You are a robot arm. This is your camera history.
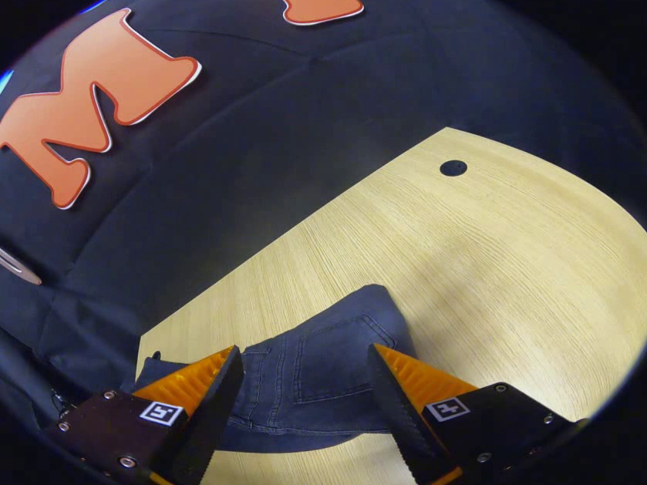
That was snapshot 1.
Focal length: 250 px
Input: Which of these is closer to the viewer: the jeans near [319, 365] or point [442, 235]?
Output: jeans near [319, 365]
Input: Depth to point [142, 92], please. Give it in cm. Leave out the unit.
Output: 21.3
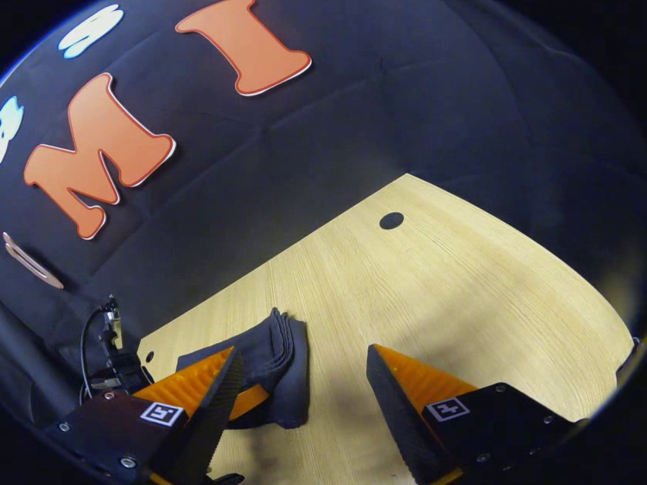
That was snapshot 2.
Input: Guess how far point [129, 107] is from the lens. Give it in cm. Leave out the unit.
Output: 28.2
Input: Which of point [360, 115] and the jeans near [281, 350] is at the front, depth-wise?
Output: jeans near [281, 350]
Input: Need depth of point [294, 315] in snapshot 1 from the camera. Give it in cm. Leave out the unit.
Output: 37.6
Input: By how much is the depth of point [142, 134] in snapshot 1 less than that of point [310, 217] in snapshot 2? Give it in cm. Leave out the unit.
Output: 32.4
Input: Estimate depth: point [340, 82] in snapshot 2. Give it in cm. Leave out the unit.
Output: 39.5
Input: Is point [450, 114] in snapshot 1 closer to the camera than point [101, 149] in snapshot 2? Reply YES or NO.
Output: NO.
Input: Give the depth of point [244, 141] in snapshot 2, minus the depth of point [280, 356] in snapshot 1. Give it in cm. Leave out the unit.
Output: 13.0
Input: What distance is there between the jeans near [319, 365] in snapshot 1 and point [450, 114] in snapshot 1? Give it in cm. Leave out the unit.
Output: 62.4
